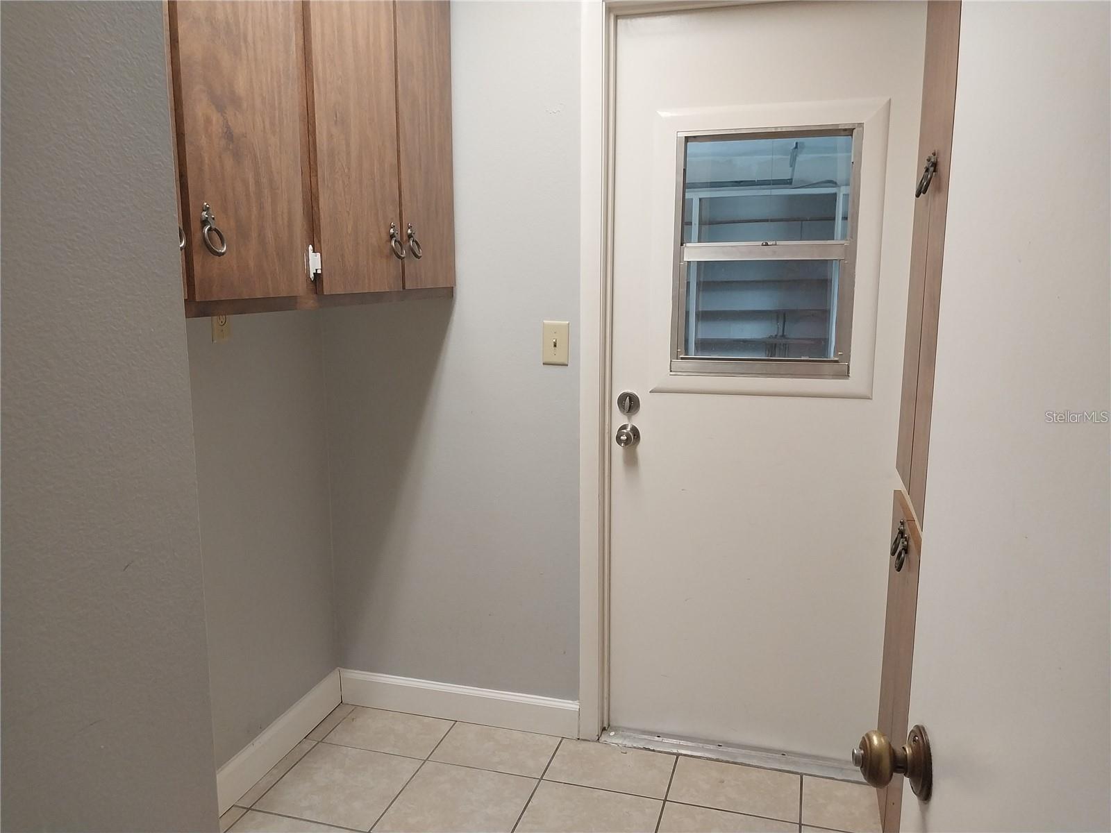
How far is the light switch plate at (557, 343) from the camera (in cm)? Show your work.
Opposite edges: (556, 321), (555, 366)
True span ≈ 12.3 cm
Span in pixels = √((556 - 555)² + (366 - 321)²) = 45 px
Focal length ≈ 830 px
Distance = focal length × true span / span in pixels = 830 × 12.3 / 45 = 226.9 cm
